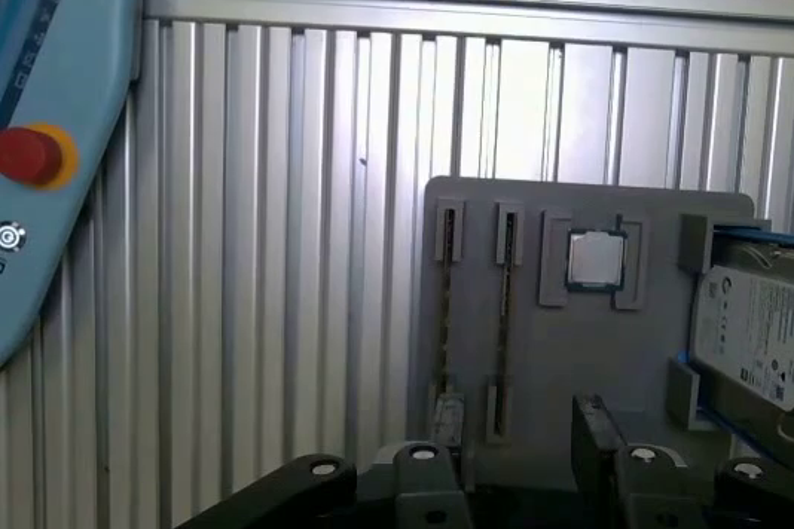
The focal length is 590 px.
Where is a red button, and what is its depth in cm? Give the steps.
Position in the image: (31, 155)
Edge pixels: (31, 130), (31, 185)
Size in pixels = 185 - 130 = 55 px
Real size ≈ 2.9 cm
Distance = focal length · real size / size in pixels = 590 · 2.9 / 55 = 31.1 cm
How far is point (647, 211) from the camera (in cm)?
36.4
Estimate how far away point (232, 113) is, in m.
0.36
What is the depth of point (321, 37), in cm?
35.6
